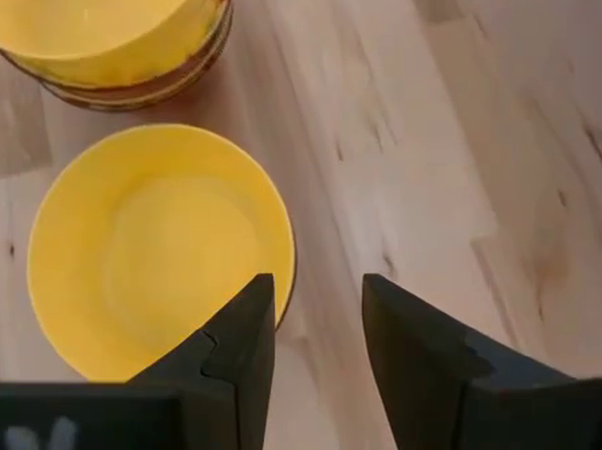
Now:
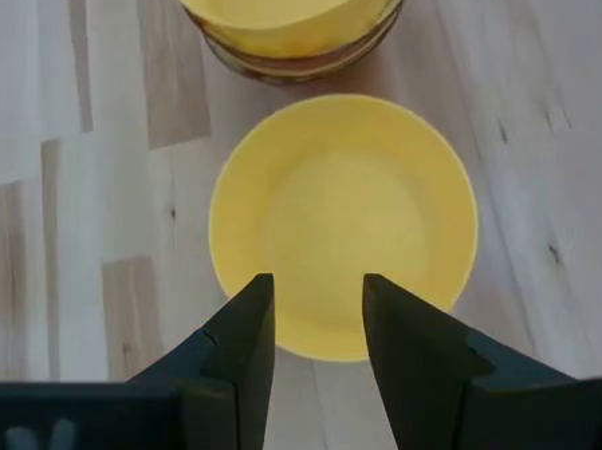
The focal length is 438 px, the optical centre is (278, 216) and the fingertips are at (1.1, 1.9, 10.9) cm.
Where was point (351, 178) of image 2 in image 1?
[189, 204]
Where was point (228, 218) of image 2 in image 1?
[52, 254]
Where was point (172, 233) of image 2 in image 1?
[10, 271]
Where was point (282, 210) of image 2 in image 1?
[122, 239]
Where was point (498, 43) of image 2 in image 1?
[330, 65]
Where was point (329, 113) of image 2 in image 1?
[150, 141]
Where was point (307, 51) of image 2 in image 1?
[126, 80]
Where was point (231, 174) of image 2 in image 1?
[54, 205]
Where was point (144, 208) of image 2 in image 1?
out of view
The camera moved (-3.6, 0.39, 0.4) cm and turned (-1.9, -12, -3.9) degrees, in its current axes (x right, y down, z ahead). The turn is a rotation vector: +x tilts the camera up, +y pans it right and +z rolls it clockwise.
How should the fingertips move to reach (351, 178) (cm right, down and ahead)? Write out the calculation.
Match in image 1: (189, 204)
Lens distortion: small
With the camera's turn undone = (189, 204) rotated by (1.9, 12, 3.9) degrees = (283, 187)
Parallax in x = 283 − 351 = -68 px
Pixels from centre = 283 − 278 = 5 px
Depth = (focal length × move right − pixels from centre × move ahead) / parallax = (438 × (-3.6) − 5 × 0.4) / (-68) = (-1576.8 − 2) / (-68) = -1578.8 / (-68) = 23.2 cm
Right of the camera = (x − centre x) × depth / focal length = (351 − 278) × 23.2 / 438 = 3.9 cm
Down from the camera = (y − centre y) × depth / focal length = (178 − 216) × 23.2 / 438 = -2.0 cm
From the fingertips = (right, down, depth) − fingertips = (3.9, -2.0, 23.2) − (1.1, 1.9, 10.9) = (2.8, -3.9, 12.3) cm
Would closing now pinch that exact spot? no
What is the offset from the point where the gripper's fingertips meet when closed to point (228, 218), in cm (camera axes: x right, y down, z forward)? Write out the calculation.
Match in image 1: (52, 254)
Lens distortion: small
With the camera's turn undone = (52, 254) rotated by (1.9, 12, 3.9) degrees = (157, 226)
Parallax in x = 157 − 228 = -71 px
Pixels from centre = 157 − 278 = -121 px
Depth = (focal length × move right − pixels from centre × move ahead) / parallax = (438 × (-3.6) − (-121) × 0.4) / (-71) = (-1576.8 − (-48.4)) / (-71) = -1528.4 / (-71) = 21.5 cm
Right of the camera = (x − centre x) × depth / focal length = (228 − 278) × 21.5 / 438 = -2.5 cm
Down from the camera = (y − centre y) × depth / focal length = (218 − 216) × 21.5 / 438 = 0.1 cm
From the fingertips = (right, down, depth) − fingertips = (-2.5, 0.1, 21.5) − (1.1, 1.9, 10.9) = (-3.6, -1.8, 10.6) cm
Would closing now pinch that exact spot? no
